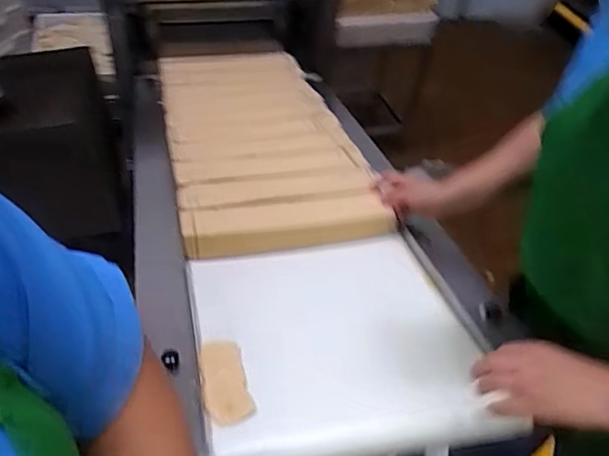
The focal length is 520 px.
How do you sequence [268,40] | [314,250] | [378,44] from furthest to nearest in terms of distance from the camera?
1. [378,44]
2. [268,40]
3. [314,250]

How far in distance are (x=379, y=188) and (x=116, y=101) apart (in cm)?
156.0

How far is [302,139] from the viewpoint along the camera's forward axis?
1.123 m

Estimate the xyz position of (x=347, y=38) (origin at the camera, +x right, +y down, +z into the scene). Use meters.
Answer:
(0.192, -0.865, 2.386)

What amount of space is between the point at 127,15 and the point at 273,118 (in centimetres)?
68.1

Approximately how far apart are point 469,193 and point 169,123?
655 mm

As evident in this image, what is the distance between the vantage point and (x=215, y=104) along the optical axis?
4.042 feet

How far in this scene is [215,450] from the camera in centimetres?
61.8

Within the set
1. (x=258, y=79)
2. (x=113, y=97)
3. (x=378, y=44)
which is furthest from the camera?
(x=378, y=44)

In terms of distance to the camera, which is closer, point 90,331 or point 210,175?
point 90,331

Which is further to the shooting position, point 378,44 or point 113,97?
point 378,44

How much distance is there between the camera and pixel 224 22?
5.426ft

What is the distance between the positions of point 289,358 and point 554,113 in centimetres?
55.2

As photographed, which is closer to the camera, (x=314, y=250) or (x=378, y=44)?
(x=314, y=250)

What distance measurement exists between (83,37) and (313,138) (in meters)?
1.863

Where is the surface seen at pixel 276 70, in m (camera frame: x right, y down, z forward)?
(-0.077, -0.430, 1.414)

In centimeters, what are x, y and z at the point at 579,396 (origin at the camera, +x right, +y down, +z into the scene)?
(27.8, 17.2, 55.1)

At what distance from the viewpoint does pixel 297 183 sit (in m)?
1.002

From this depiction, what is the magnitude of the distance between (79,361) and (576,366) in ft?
1.650

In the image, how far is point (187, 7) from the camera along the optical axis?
1.487 metres

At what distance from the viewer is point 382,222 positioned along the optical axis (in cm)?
93.5

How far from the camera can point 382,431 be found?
65.1cm

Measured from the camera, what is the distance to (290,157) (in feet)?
3.566
